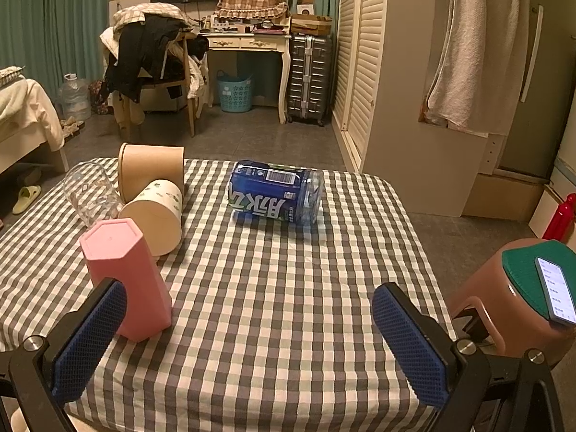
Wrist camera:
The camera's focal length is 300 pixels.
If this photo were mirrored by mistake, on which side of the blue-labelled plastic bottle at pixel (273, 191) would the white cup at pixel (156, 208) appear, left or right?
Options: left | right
right
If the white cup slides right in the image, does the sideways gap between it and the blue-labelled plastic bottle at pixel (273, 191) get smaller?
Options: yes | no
yes
